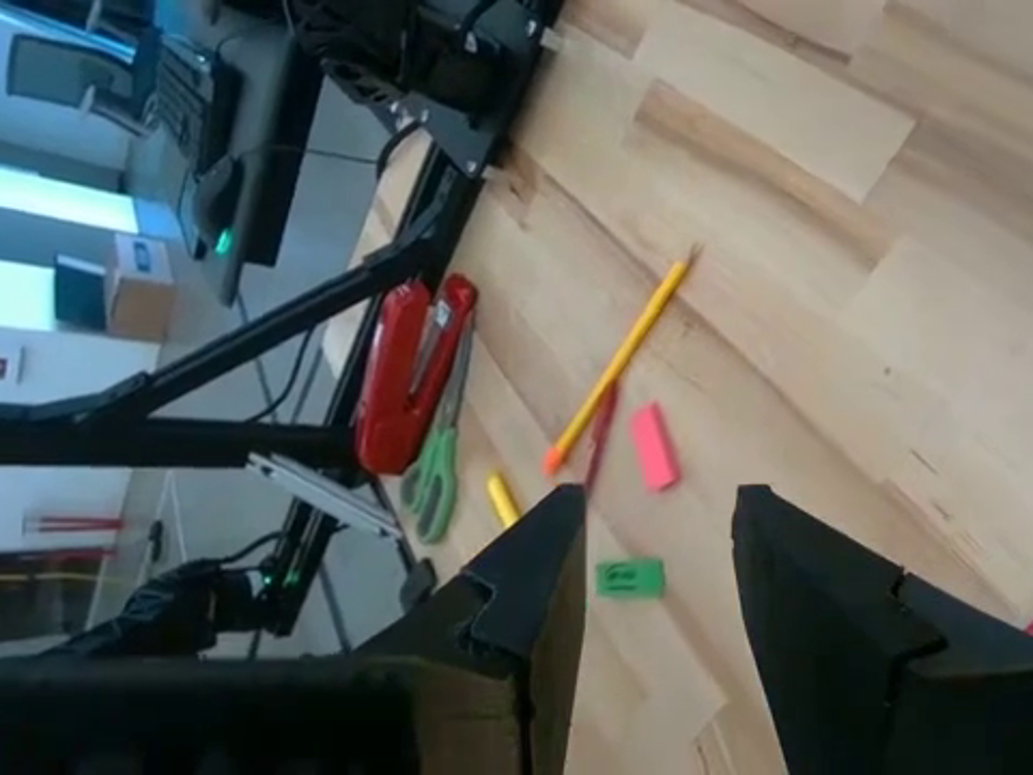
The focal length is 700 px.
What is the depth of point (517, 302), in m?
0.521
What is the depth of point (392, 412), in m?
0.575
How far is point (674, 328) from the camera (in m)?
0.404
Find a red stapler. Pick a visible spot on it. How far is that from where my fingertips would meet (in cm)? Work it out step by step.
Where the fingertips would meet: at (668, 512), depth ≈ 10.9 cm
Red stapler: at (418, 323), depth ≈ 55.2 cm
Ahead = object depth − fingertip depth = 55.2 − 10.9 = 44.3 cm
Right of the fingertips ≈ -15.5 cm
Down from the fingertips ≈ -7.3 cm
Total distance = √(ahead² + right² + down²) = √(44.3² + (-15.5)² + (-7.3)²) = 47.5 cm
